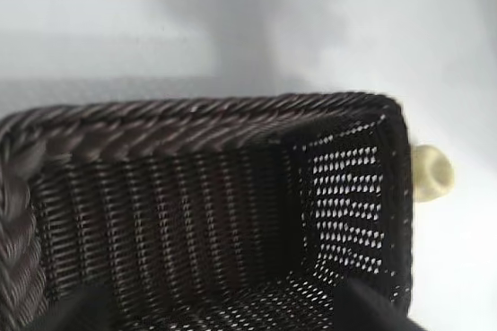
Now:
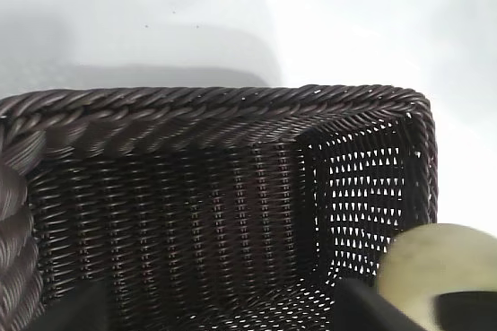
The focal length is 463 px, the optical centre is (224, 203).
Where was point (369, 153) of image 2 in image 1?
[348, 153]
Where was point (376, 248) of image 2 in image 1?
[358, 241]
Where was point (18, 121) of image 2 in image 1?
[22, 134]
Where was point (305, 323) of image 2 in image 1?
[293, 312]
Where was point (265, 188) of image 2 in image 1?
[253, 187]
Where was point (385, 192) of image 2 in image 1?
[365, 189]
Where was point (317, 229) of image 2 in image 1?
[303, 224]
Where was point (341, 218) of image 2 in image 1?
[325, 214]
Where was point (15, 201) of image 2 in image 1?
[20, 204]
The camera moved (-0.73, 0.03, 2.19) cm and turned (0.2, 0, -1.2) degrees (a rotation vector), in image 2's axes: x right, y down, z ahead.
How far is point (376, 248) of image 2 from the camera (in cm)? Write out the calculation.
Same point in image 1: (358, 241)
Lens distortion: small
Without the rotation = (358, 241) rotated by (-0.2, 0, 1.2) degrees = (357, 245)
Parallax in x = 357 - 376 = -19 px
Pixels from centre = 357 - 224 = 133 px
Depth = (focal length * move right - pixels from centre * move ahead) / parallax = (463 * (-0.73) - 133 * 2.19) / (-19) = (-337.99 - 291.27) / (-19) = -629.26 / (-19) = 33.1 cm
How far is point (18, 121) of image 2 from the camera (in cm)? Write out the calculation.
Same point in image 1: (22, 134)
Lens distortion: small
Without the rotation = (22, 134) rotated by (-0.2, 0, 1.2) degrees = (24, 131)
Parallax in y = 131 - 121 = 10 px
Pixels from centre = 131 - 203 = -72 px
Depth = (focal length * move down - pixels from centre * move ahead) / parallax = (463 * 0.03 - (-72) * 2.19) / 10 = (13.89 - (-157.68)) / 10 = 171.57 / 10 = 17.2 cm
